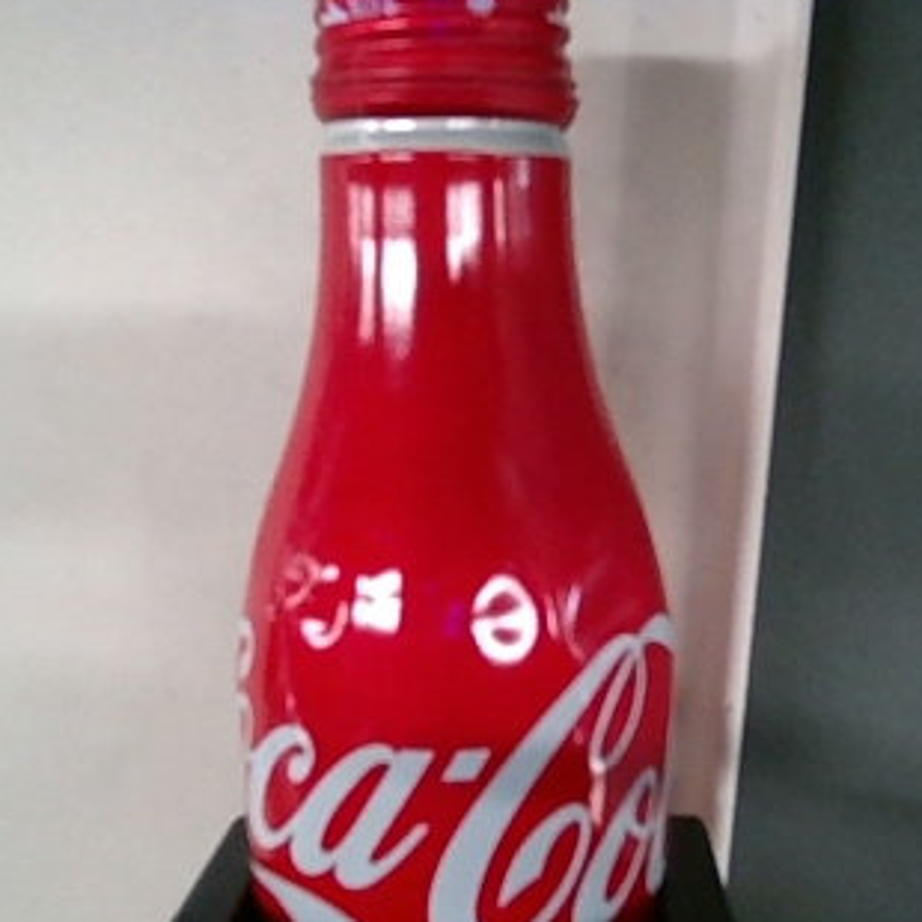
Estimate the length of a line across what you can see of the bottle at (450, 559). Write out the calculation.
Real span ~ 4.1 cm
Edges: (254, 559), (652, 559)
Apparent span = 652 - 254 = 398 px
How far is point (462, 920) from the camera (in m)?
0.112
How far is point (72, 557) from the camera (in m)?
0.195
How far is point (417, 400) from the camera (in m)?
0.109
